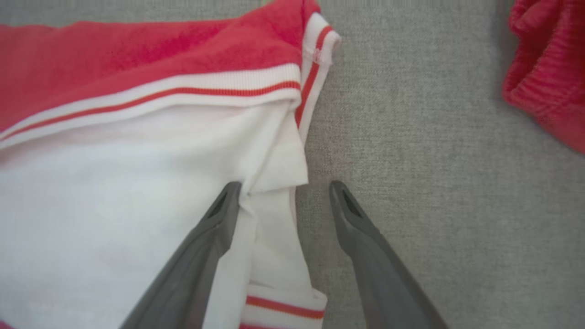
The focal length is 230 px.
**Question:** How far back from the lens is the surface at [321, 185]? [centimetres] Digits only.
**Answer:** 9.7

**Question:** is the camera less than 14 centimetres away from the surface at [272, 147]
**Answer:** yes

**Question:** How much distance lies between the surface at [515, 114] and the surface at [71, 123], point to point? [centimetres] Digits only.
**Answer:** 19.1

